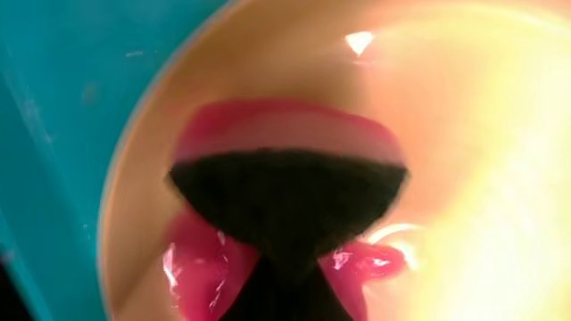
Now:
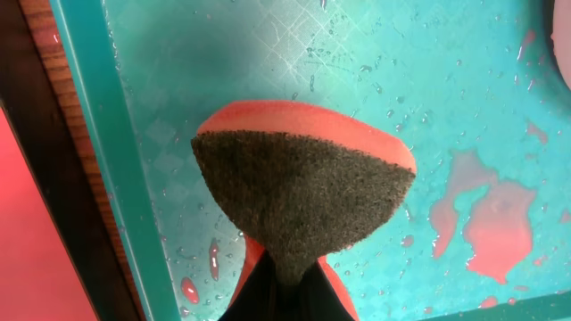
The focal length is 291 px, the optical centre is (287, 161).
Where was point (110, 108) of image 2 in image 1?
out of view
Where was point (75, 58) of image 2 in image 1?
out of view
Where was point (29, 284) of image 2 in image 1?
out of view
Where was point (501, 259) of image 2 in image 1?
out of view
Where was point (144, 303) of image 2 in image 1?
out of view
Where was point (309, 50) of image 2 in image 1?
out of view
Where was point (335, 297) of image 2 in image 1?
on the gripper
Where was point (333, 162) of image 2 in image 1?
moved
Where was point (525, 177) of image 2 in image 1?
out of view
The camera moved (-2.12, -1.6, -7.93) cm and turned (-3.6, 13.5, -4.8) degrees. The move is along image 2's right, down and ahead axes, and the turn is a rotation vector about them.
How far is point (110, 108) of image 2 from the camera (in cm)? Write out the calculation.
Match in image 1: out of view, so can't triangulate
Depth by eye ≈ 13.7 cm
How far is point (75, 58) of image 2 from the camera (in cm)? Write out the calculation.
Match in image 1: out of view, so can't triangulate
Depth by eye ≈ 12.2 cm
